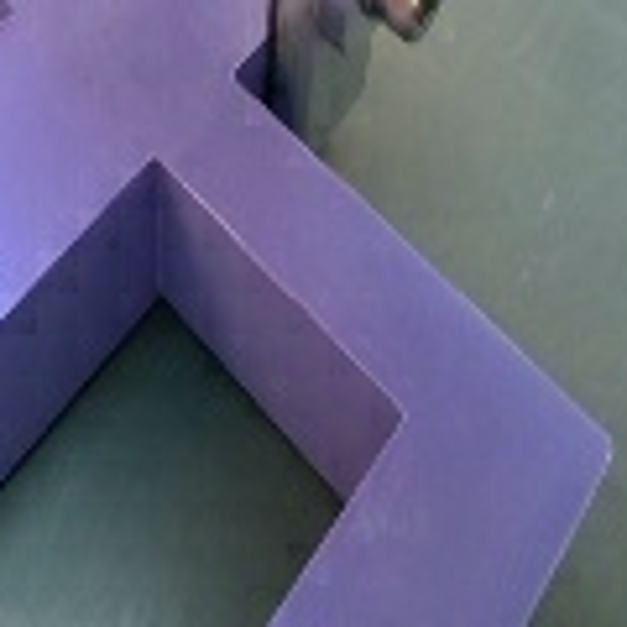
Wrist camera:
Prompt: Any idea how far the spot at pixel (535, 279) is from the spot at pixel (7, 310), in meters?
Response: Around 0.093 m.

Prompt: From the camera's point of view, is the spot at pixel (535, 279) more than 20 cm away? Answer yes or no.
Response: No.

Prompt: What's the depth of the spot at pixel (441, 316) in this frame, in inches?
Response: Around 4.5 in.

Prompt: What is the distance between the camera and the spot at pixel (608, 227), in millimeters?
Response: Around 159 mm.

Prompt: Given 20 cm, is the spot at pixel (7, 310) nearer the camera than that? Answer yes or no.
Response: Yes.

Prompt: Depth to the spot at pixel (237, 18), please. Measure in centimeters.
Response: Around 13.2 cm.

